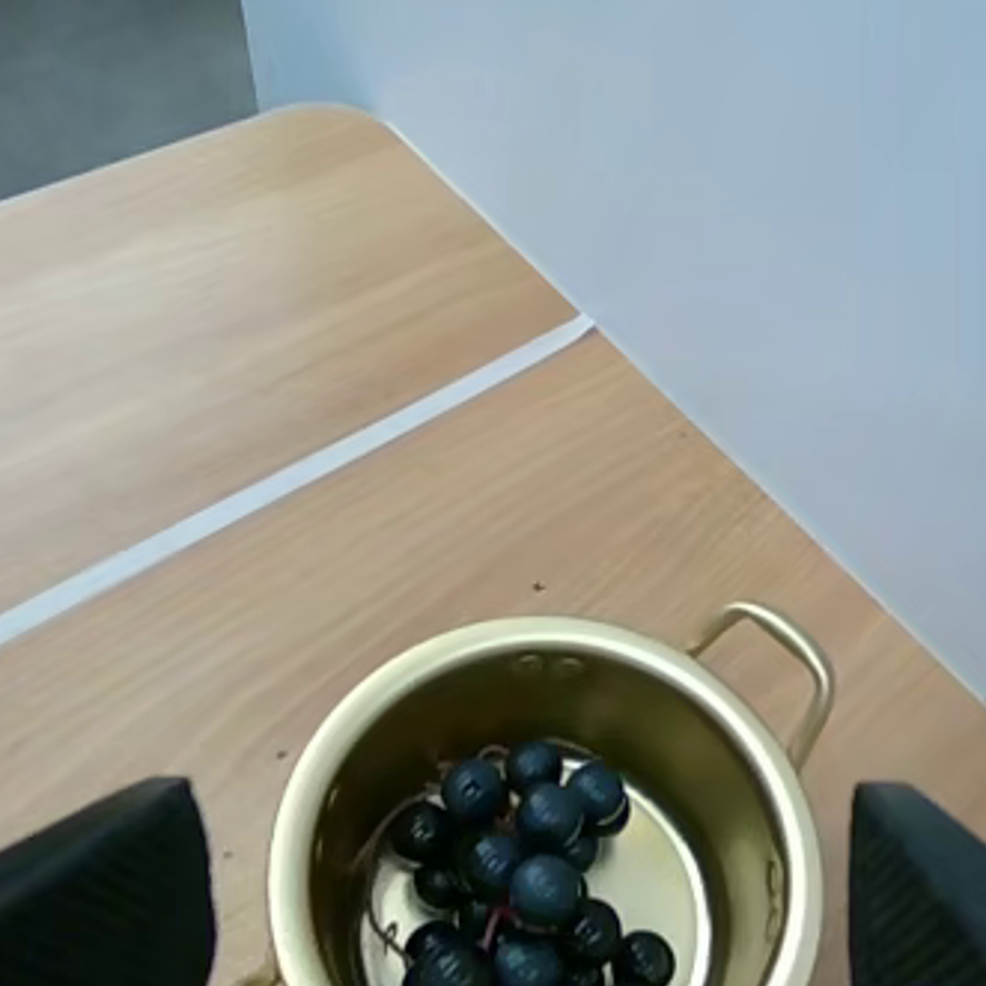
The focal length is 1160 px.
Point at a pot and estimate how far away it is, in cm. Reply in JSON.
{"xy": [716, 859], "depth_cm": 40.4}
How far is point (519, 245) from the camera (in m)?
0.595
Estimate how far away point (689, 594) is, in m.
0.495
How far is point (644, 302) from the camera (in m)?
0.534
